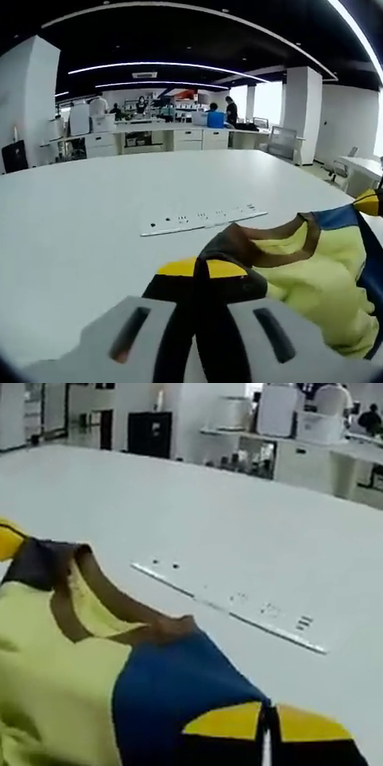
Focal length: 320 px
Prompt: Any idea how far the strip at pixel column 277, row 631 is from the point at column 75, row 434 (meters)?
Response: 6.62

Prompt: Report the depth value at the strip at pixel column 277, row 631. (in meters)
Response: 0.34

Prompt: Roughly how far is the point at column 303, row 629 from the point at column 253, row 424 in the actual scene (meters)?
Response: 2.36

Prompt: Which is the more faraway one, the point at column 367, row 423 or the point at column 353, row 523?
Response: point at column 367, row 423

